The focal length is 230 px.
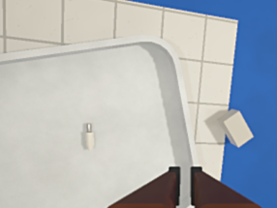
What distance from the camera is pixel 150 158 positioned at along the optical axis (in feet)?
1.077

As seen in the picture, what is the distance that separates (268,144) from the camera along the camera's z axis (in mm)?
336

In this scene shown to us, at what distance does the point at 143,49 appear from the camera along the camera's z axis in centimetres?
31.6

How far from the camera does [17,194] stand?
0.327 metres

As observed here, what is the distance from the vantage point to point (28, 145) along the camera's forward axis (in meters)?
0.322

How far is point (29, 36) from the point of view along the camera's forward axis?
0.315 m
